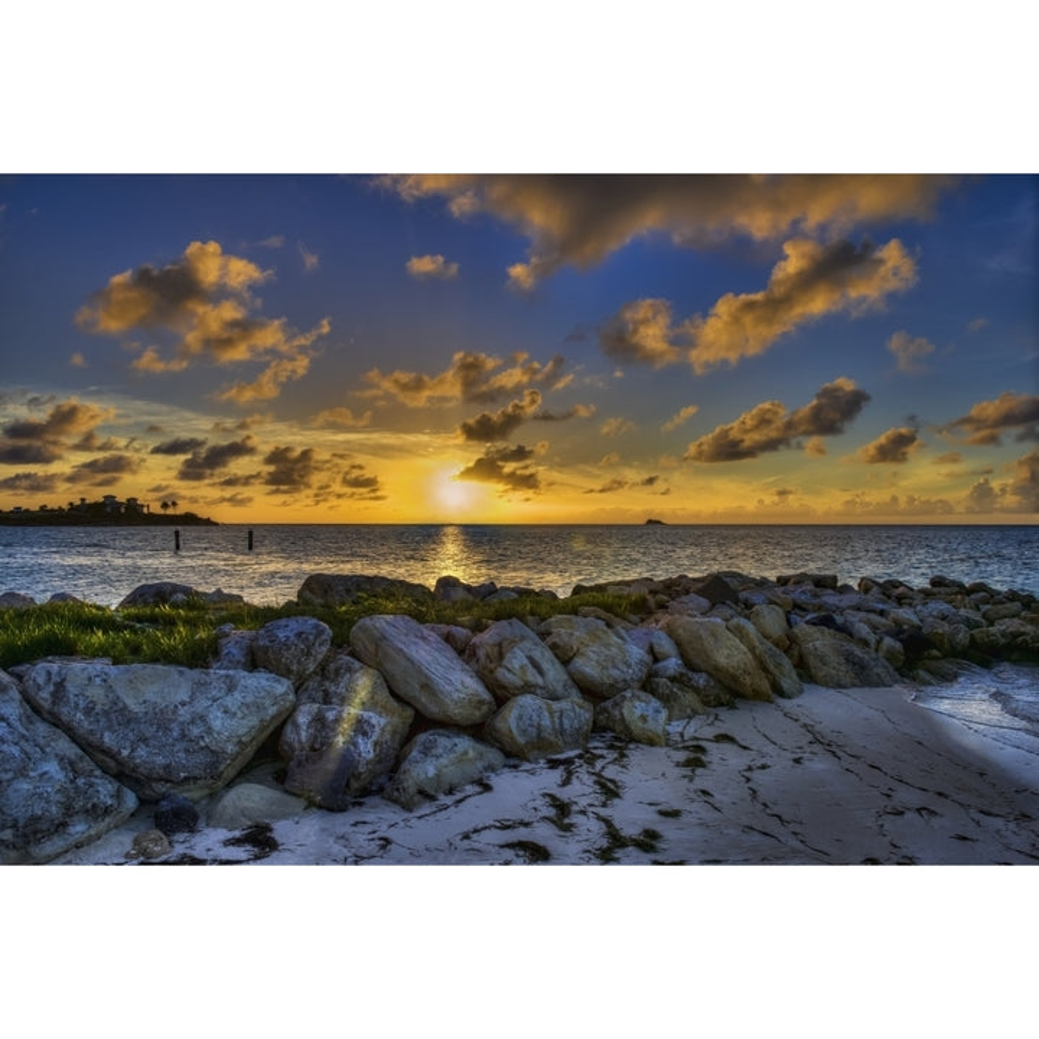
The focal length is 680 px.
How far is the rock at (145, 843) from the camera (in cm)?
327.5
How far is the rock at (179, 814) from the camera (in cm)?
345.3
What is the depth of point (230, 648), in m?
4.48
